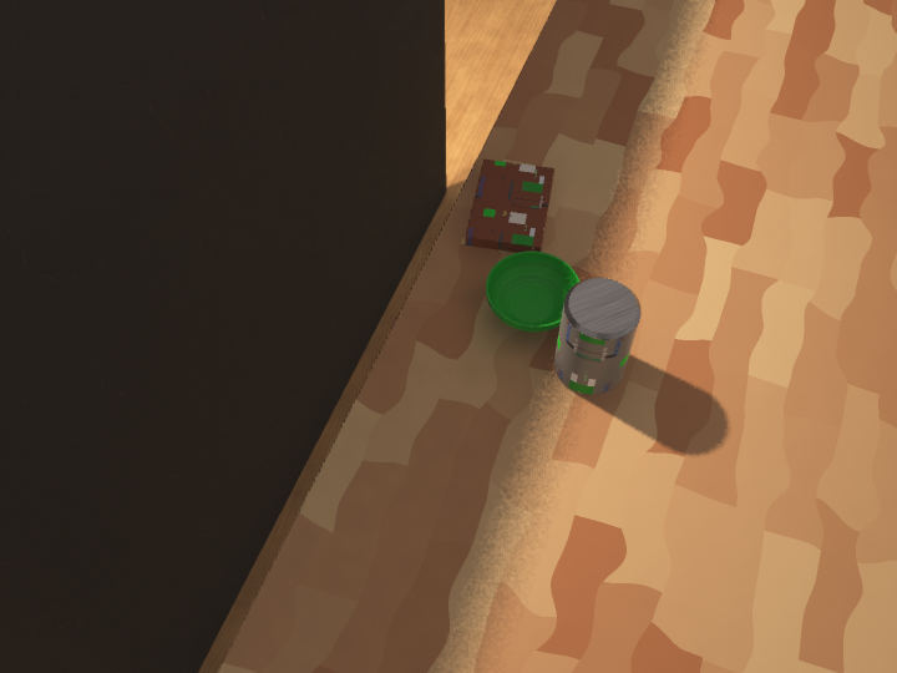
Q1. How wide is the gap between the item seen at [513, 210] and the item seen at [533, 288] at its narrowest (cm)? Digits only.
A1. 2.4

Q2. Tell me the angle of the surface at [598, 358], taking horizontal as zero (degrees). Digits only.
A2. 90

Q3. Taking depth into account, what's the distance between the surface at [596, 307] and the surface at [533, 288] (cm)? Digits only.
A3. 15.7

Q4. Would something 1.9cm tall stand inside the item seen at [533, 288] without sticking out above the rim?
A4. yes

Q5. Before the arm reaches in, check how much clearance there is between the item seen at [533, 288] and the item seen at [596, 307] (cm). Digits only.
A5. 0.9

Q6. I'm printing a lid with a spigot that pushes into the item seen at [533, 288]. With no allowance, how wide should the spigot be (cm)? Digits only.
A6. 9.8

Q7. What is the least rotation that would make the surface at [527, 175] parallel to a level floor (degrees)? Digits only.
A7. 0

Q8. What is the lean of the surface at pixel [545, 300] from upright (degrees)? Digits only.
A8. 89

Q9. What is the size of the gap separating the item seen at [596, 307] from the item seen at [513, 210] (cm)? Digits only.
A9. 12.0

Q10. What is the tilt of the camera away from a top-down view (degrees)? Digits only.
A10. 34

